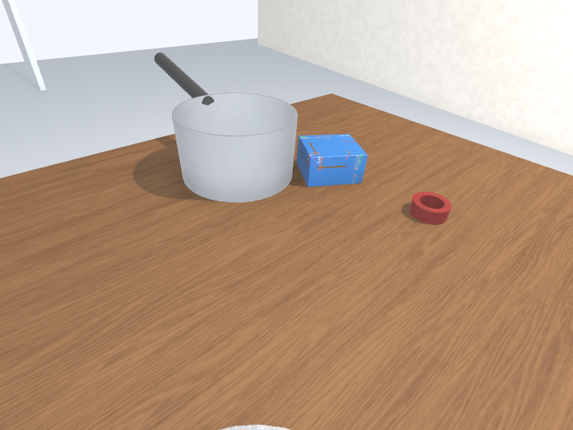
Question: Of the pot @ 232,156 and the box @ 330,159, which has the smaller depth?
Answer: The pot.

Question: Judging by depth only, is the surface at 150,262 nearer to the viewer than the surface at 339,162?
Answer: Yes.

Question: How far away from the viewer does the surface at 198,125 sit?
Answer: Approx. 21.1 inches.

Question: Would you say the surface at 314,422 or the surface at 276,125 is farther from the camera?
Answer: The surface at 276,125.

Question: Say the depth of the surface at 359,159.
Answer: Approx. 19.4 inches.

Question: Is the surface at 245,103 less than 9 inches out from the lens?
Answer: No.

